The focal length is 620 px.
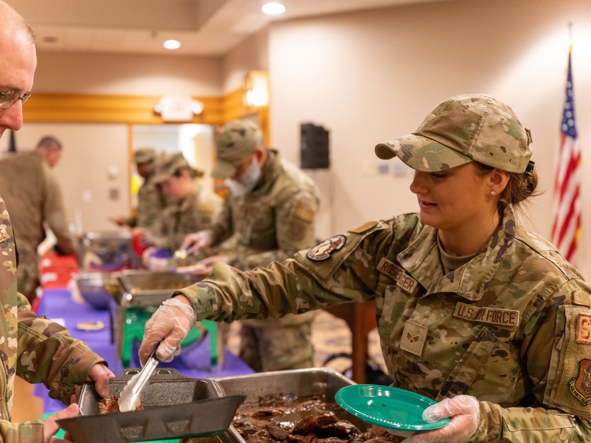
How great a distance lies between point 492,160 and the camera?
1.25 metres

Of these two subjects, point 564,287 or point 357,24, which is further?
point 357,24

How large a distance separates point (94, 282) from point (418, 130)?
7.38ft

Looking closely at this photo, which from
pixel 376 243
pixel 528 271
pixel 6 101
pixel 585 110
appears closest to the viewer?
pixel 6 101

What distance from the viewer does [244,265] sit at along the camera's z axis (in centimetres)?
282

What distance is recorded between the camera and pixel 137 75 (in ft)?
26.2

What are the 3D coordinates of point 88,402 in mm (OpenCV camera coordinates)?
(-388, 341, 1171)

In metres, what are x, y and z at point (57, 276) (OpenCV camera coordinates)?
(-1.75, 0.41, 4.58)

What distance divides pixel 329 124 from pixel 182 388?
17.0 feet

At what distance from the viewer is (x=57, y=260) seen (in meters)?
5.18

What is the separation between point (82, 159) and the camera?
316 inches

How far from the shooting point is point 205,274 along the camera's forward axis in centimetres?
250

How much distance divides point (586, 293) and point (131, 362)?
4.88ft

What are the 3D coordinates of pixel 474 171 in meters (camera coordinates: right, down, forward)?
(0.37, -0.10, 1.29)

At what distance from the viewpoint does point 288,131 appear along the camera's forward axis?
6371mm

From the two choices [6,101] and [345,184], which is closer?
[6,101]

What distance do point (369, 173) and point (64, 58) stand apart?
165 inches

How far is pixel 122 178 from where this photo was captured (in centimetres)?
818

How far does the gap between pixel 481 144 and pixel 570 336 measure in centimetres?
41

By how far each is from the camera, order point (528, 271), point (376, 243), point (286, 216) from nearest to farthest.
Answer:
point (528, 271)
point (376, 243)
point (286, 216)

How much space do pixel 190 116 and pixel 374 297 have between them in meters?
6.97

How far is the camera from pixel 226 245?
350 centimetres

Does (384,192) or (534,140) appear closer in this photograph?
(534,140)
